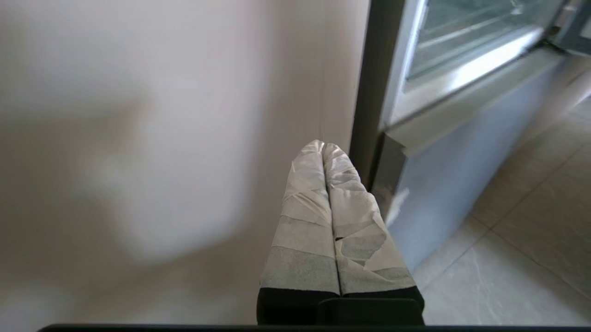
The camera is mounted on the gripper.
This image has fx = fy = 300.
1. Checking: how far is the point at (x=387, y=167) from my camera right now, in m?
Approximately 0.480 metres.
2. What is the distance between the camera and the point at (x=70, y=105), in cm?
The depth is 20.7 centimetres.
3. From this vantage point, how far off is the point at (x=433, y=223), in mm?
Approximately 829 millimetres.
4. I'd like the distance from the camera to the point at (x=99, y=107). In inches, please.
Maybe 8.6 inches.
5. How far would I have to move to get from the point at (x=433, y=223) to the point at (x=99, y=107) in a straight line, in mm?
approx 826 millimetres
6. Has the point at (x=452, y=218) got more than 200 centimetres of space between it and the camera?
No
